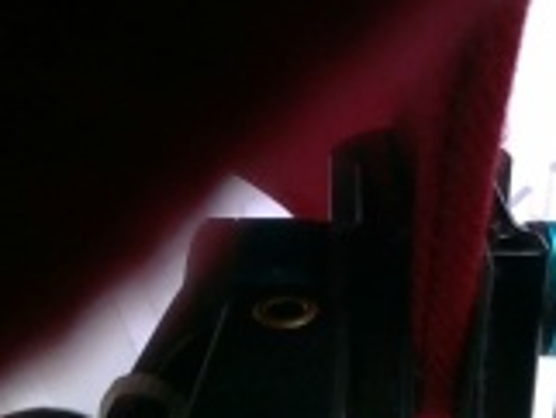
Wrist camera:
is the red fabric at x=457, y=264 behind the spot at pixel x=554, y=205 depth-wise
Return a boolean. False
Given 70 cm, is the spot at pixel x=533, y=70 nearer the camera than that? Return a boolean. True
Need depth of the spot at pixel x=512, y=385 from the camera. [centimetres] 8.1 cm
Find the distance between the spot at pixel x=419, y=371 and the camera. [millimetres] 83 mm
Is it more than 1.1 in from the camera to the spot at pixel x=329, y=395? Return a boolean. True
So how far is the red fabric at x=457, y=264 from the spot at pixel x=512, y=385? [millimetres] 16 mm
